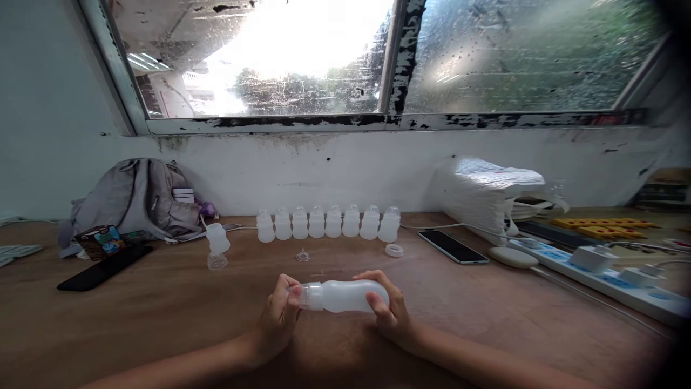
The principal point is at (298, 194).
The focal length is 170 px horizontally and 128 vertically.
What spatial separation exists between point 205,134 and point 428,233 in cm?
86.6

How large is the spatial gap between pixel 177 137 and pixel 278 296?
70.0 cm

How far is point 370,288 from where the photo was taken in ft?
0.811

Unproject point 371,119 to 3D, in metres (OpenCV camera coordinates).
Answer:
(0.259, -0.355, 0.608)

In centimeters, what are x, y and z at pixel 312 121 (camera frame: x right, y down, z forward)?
(5.0, -34.5, 60.3)

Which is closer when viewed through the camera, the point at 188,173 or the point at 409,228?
the point at 409,228

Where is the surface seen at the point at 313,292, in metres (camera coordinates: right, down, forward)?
(0.021, 0.183, 0.244)

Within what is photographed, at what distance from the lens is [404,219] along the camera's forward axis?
2.230 feet

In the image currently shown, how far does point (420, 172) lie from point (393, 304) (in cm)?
63.4

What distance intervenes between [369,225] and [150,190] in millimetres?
735

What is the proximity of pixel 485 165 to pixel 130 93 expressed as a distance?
1194 millimetres

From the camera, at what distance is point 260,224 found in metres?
0.506

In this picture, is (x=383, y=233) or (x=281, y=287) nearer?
(x=281, y=287)

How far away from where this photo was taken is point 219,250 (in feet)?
1.440

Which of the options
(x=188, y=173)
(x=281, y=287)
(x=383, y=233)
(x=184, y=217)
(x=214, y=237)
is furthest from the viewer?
(x=188, y=173)

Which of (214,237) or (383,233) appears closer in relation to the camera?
(214,237)

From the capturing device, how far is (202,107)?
7525mm

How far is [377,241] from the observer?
1.690 feet

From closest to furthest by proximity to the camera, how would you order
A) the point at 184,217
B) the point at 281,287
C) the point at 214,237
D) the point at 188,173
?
the point at 281,287, the point at 214,237, the point at 184,217, the point at 188,173

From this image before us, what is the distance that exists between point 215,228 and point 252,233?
155 millimetres

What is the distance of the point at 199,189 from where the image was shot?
0.690 m

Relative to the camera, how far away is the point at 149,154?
0.617 meters

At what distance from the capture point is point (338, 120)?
60.3 cm
